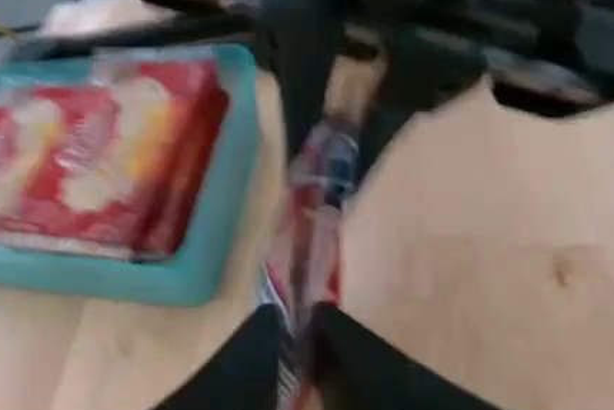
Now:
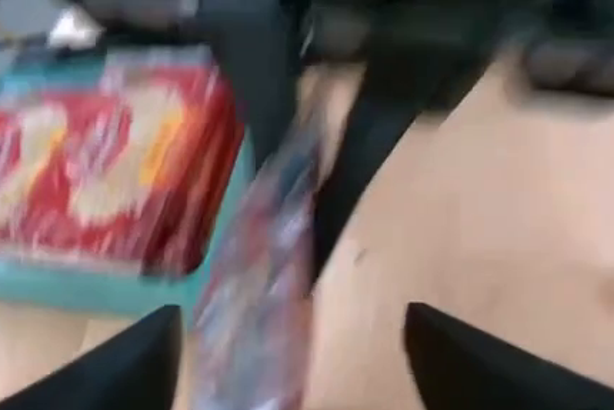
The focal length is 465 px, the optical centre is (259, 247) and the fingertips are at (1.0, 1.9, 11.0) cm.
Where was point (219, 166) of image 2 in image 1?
[201, 158]
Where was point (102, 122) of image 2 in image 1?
[91, 116]
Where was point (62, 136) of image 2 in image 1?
[54, 130]
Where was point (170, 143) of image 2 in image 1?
[156, 136]
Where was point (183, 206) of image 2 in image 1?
[167, 195]
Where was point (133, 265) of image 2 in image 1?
[121, 248]
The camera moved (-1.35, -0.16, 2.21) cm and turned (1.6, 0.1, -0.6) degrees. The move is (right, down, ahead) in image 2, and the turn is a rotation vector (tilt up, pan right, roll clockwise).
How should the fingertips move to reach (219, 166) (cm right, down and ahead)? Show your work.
Match in image 1: (201, 158)
Lens distortion: small
Corrected for the turn = (201, 158) rotated by (-1.6, -0.1, 0.6) degrees = (201, 171)
Shift in x = 201 − 219 = -18 px
Pixels from centre = 201 − 259 = -58 px
Depth = (focal length × move right − pixels from centre × move ahead) / shift = (465 × (-1.35) − (-58) × 2.21) / (-18) = (-627.75 − (-128.18)) / (-18) = -499.57 / (-18) = 27.8 cm
Right of the camera = (x − centre x) × depth / focal length = (219 − 259) × 27.8 / 465 = -2.4 cm
Down from the camera = (y − centre y) × depth / focal length = (166 − 247) × 27.8 / 465 = -4.8 cm
Offset = (right, down, depth) − fingertips = (-2.4, -4.8, 27.8) − (1.0, 1.9, 11.0) = (-3.4, -6.7, 16.8) cm
Between the fingers? no
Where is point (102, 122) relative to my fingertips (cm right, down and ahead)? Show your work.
Match in image 1: (91, 116)
Lens distortion: small
Corrected for the turn = (91, 116) rotated by (-1.6, -0.1, 0.6) degrees = (93, 128)
Shift in x = 93 − 102 = -9 px, too small to triangulate
Estimated depth ≈ 31.3 cm
Right of the camera ≈ -10.7 cm
Down from the camera ≈ -8.5 cm
Offset = (right, down, depth) − fingertips = (-10.7, -8.5, 31.3) − (1.0, 1.9, 11.0) = (-11.7, -10.4, 20.3) cm
Between the fingers? no
